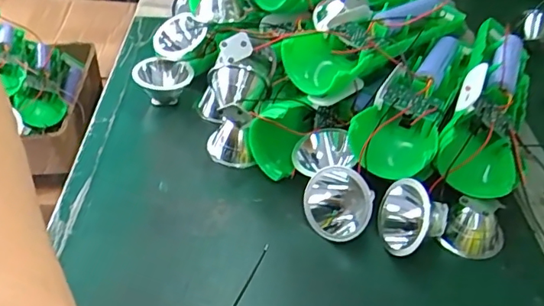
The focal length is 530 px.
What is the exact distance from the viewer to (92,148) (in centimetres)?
36.6

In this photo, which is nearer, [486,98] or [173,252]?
[173,252]

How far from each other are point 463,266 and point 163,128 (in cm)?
22.7

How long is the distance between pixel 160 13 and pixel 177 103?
0.157 m

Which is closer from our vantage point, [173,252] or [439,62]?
[173,252]

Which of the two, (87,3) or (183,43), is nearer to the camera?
(183,43)

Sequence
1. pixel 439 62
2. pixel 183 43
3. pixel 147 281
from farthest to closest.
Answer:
1. pixel 183 43
2. pixel 439 62
3. pixel 147 281

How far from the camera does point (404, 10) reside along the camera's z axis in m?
0.372

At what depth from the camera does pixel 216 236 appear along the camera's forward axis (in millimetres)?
313

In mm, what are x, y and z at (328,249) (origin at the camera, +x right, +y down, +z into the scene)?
(34, 57, 313)

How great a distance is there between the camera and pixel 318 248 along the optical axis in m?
0.314

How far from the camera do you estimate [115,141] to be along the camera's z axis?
37.5cm

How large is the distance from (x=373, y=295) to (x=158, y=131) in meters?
0.197

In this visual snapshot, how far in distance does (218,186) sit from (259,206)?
0.032m

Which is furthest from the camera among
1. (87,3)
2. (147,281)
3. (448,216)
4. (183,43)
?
(87,3)

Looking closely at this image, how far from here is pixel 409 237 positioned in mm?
306

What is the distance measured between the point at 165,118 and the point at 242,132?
6.8 centimetres

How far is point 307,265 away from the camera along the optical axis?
305 mm

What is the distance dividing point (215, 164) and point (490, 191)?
17.7cm

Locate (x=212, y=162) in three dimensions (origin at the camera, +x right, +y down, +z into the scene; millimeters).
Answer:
(-41, 7, 364)

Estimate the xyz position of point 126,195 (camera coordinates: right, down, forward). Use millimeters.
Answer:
(-92, 27, 333)

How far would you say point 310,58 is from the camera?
35.9cm

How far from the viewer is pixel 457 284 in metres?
0.301
